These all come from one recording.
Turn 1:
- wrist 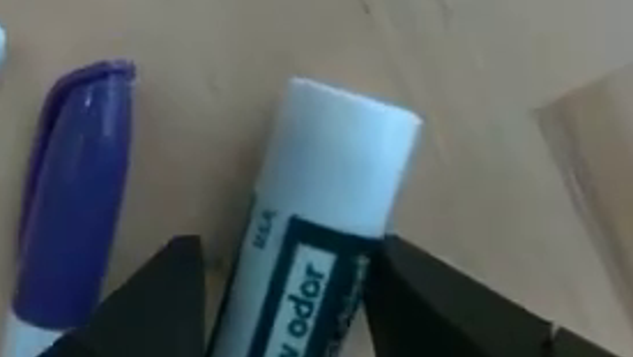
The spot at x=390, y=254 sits 10.0 cm from the camera.
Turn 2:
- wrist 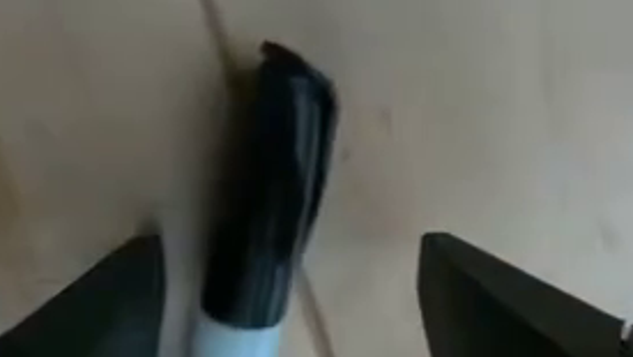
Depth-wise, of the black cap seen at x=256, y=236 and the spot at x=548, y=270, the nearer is the black cap seen at x=256, y=236.
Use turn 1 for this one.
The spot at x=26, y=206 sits 10.4 cm from the camera.
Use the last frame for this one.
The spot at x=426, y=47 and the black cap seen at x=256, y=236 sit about 3.4 cm from each other.
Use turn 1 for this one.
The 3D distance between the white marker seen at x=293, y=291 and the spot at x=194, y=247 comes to 1.5 cm.
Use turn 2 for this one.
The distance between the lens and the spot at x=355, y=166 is 10.6 cm.
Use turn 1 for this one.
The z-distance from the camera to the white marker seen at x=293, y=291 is 9.5 cm.
